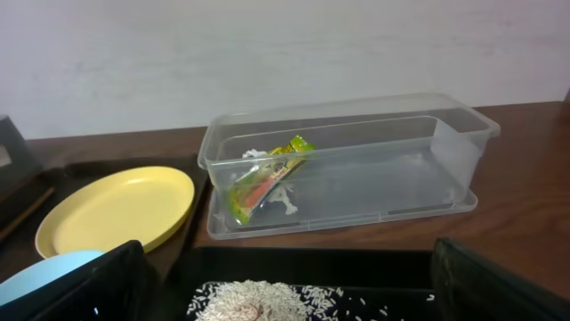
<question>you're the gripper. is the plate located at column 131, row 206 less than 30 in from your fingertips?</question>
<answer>Yep.</answer>
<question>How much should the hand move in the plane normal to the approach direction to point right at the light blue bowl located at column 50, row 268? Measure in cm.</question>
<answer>Go 21.1 cm to the left and 12.7 cm down.</answer>
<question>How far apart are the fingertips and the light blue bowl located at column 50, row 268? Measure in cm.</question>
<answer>I estimate 27.4 cm.</answer>
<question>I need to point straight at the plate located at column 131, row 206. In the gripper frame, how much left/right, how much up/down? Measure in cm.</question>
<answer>The sideways and vertical offset from the gripper's axis to the plate located at column 131, row 206 is 21.0 cm to the left and 15.3 cm down.</answer>
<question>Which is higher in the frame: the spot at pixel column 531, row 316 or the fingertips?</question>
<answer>In the frame, the fingertips appear higher than the spot at pixel column 531, row 316.</answer>
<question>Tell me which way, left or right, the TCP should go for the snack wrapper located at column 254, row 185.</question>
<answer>Hmm, left.</answer>
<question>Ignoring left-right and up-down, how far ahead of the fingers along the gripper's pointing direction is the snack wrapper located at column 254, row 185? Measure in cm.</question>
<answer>About 21.9 cm along the axis.</answer>
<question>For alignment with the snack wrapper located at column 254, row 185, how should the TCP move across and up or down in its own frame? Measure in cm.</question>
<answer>In the gripper frame, pointing the fingers straight at the snack wrapper located at column 254, row 185 calls for a shift of 3.4 cm to the left and 9.5 cm down.</answer>
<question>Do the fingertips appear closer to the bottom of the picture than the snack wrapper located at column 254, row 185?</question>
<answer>Yep.</answer>
